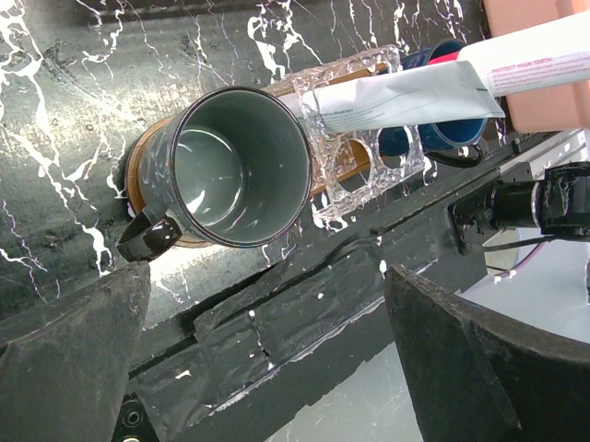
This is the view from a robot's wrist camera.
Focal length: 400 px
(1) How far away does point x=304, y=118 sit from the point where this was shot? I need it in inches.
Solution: approximately 10.0 in
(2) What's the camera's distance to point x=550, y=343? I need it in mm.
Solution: approximately 78 mm
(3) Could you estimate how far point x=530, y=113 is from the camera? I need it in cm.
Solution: approximately 55.9 cm
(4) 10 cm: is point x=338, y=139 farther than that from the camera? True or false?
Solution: true
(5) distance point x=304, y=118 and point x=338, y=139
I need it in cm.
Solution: approximately 2.8 cm
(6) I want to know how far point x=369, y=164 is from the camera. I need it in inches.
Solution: approximately 11.6 in
